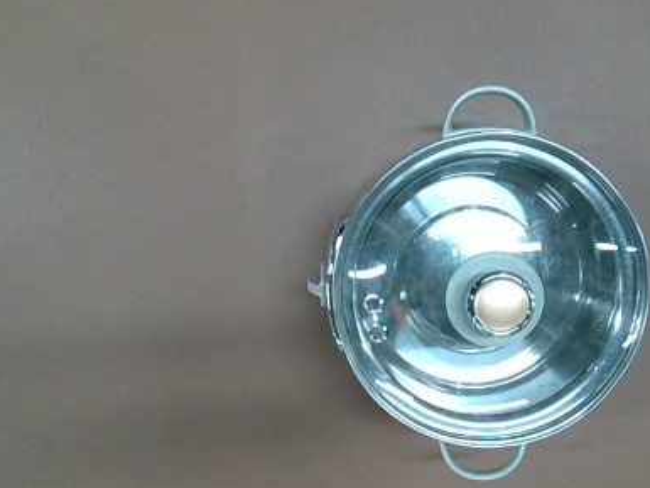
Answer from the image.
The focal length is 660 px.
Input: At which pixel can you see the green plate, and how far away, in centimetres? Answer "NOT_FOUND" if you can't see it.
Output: NOT_FOUND
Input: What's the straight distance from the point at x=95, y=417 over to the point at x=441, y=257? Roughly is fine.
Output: Around 38cm, point to point.
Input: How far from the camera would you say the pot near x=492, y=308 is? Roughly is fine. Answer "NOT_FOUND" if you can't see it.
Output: Maybe 44cm.
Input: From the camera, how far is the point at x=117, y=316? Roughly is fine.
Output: I'd estimate 65cm.
